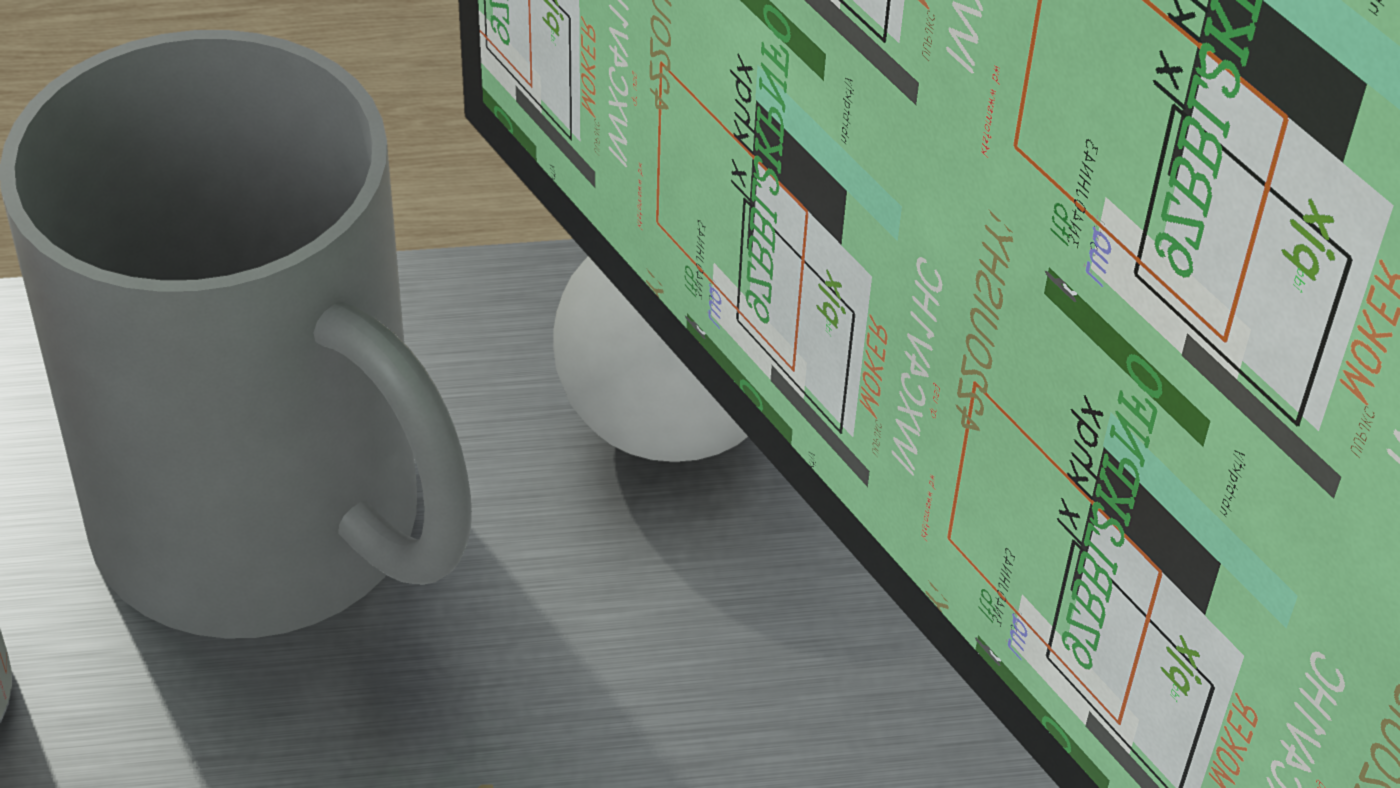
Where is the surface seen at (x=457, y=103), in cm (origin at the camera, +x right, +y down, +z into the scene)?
(-16.9, -20.2, 173.1)

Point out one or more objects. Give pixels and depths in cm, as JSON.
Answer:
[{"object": "mug", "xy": [242, 372], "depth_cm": 50.6}]

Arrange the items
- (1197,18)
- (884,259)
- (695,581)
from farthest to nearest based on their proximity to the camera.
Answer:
(695,581) → (884,259) → (1197,18)

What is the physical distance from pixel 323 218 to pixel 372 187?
0.065 metres

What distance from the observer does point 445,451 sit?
0.506m

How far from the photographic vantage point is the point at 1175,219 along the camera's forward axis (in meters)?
0.307

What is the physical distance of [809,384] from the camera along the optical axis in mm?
414

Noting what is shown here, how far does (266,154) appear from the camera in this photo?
0.561 metres

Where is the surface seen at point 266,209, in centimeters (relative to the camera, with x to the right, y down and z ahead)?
(-10.0, -4.3, 57.4)

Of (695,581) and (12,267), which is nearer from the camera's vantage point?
(695,581)

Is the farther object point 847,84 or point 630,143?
point 630,143

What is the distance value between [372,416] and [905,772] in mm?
142

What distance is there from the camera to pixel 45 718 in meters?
0.556

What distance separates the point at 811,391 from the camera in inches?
16.31

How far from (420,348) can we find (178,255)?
7.6 centimetres

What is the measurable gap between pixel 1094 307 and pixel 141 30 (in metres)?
1.530

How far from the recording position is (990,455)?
0.371 metres

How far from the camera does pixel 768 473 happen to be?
24.00 inches
